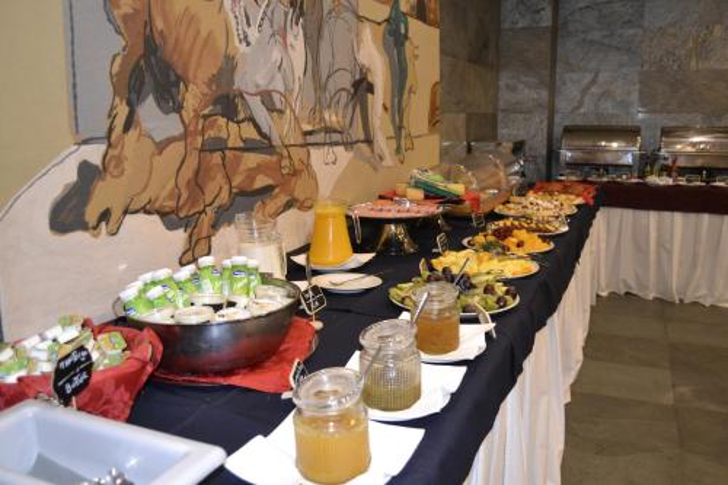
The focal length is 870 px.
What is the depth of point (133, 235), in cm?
214.0
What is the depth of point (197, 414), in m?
1.629
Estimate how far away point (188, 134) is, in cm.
228.9
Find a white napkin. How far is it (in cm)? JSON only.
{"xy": [430, 391], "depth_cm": 166.9}
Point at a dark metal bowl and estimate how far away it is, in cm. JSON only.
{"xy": [223, 340], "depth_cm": 166.9}
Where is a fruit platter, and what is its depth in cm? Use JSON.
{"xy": [468, 292], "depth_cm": 219.6}
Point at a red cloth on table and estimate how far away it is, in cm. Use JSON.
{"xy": [261, 370], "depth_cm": 176.1}
